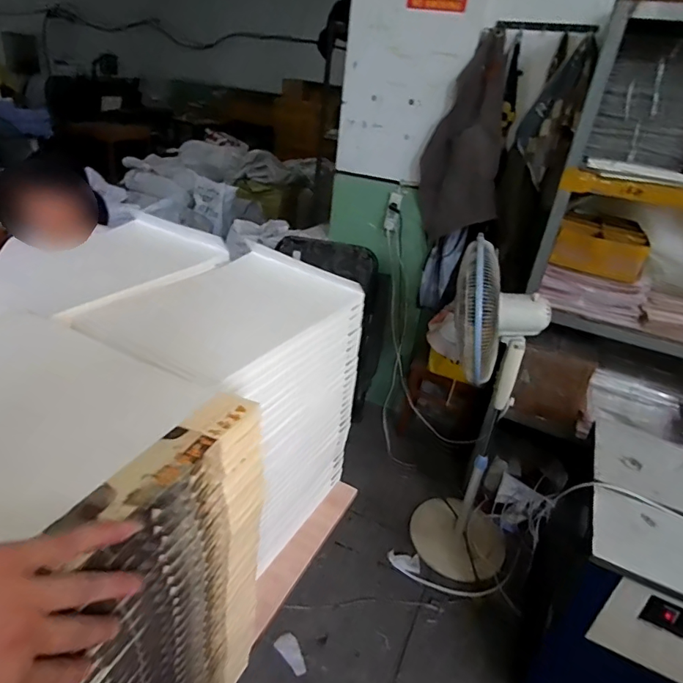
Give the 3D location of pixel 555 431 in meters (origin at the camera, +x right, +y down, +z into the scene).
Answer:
(0.816, 0.343, 1.777)

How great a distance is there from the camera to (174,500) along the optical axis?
38.5 cm

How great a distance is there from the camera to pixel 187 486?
1.305 ft

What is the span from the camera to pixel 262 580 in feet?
2.701

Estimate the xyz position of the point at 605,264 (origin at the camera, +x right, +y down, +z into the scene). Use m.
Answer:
(0.843, -0.244, 1.484)

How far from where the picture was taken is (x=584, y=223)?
4.981 feet

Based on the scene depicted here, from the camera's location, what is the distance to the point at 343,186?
209.2 centimetres

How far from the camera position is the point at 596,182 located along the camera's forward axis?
136.4 cm

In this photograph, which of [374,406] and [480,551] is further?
[374,406]

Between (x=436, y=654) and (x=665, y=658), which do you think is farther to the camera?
(x=436, y=654)

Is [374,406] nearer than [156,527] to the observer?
No

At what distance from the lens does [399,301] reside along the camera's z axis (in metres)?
2.127

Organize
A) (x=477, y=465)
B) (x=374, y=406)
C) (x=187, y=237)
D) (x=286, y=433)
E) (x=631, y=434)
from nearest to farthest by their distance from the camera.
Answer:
1. (x=286, y=433)
2. (x=187, y=237)
3. (x=631, y=434)
4. (x=477, y=465)
5. (x=374, y=406)

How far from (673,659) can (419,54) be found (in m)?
2.010

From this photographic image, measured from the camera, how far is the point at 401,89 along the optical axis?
1.836 meters

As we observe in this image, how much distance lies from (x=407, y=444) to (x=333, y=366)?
5.206ft

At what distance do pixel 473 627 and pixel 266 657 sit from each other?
2.215ft

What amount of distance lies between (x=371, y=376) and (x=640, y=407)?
1.149 meters

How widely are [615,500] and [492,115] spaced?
134.6 centimetres

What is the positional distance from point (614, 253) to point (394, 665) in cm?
144.8

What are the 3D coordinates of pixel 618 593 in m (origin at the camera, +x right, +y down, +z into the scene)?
(0.625, 0.569, 1.048)

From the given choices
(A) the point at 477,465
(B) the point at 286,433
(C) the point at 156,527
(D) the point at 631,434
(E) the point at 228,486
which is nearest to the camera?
(C) the point at 156,527

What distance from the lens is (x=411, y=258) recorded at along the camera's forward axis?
205.3 cm
